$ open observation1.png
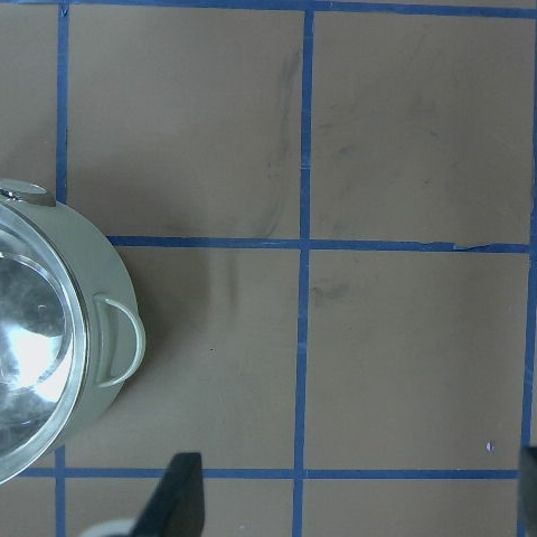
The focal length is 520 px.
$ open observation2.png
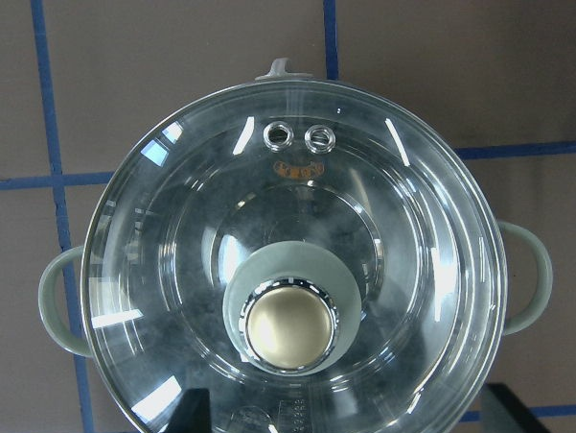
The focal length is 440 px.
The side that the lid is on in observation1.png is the left.
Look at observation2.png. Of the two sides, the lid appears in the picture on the left.
